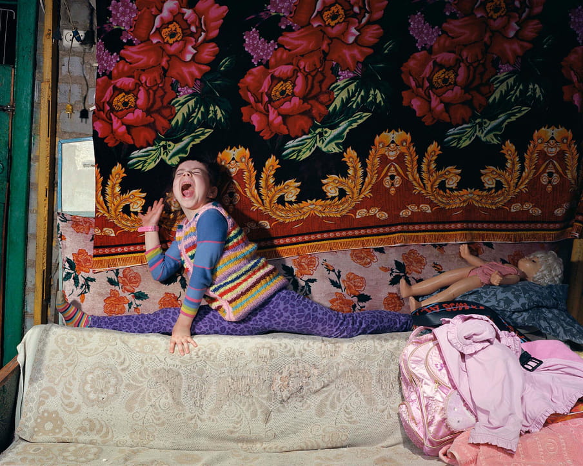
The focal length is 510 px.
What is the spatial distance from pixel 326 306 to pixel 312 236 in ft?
1.20

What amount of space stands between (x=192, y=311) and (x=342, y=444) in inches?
33.2

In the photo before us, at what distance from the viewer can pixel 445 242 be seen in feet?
8.39

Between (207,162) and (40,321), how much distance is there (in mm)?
1166

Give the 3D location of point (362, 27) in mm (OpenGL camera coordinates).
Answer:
(333, 969, -2404)

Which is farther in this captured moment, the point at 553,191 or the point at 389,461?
the point at 553,191

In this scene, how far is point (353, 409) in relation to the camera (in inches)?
84.7

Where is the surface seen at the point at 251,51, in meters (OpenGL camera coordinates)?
(-0.19, 0.85, -2.40)

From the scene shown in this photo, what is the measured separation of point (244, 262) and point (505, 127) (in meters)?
1.43

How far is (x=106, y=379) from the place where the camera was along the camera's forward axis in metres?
2.18

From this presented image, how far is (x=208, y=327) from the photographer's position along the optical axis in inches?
90.5

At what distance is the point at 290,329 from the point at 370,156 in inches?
36.2

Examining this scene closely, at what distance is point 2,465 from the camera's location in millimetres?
1936

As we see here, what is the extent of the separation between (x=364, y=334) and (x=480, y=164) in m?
1.01

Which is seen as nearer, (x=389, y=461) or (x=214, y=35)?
(x=389, y=461)

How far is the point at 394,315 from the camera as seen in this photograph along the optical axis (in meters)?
2.48

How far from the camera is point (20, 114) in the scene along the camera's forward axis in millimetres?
2469

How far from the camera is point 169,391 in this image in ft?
7.07

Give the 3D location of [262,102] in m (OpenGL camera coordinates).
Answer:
(-0.14, 0.62, -2.42)

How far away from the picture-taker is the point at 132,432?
2131mm
